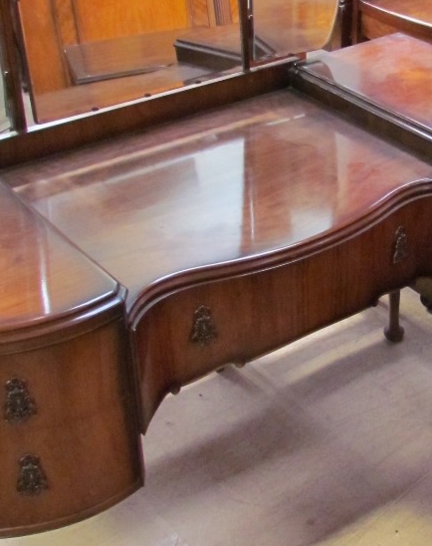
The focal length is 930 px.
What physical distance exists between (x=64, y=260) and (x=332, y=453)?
1.01 meters

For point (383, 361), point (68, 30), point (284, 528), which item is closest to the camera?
point (68, 30)

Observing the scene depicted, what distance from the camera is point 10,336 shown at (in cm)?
117

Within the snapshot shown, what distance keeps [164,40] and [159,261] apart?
51cm

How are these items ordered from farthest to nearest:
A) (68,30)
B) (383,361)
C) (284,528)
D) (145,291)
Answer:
(383,361) > (284,528) > (68,30) > (145,291)

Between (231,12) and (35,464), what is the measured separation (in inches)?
35.1

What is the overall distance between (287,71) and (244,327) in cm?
63

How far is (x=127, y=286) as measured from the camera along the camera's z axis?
1308 mm

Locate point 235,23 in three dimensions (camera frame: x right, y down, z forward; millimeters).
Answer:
(35, -473, 1738)

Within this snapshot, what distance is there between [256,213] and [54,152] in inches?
15.5

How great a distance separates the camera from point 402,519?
192 centimetres

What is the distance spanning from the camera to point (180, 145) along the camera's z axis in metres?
1.66

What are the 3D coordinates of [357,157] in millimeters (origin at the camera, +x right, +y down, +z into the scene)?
(246, -199, 1595)

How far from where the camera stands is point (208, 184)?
1541mm

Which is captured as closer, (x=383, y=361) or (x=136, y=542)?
(x=136, y=542)

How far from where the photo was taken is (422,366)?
2.31 meters

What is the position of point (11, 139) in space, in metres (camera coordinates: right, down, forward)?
(-0.34, -0.22, 1.56)

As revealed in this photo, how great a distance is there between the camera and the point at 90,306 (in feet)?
3.95

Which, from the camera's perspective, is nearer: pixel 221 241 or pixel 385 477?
pixel 221 241

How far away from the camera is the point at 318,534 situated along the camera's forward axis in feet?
6.25

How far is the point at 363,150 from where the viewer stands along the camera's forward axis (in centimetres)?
162

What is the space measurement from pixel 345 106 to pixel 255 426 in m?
0.81
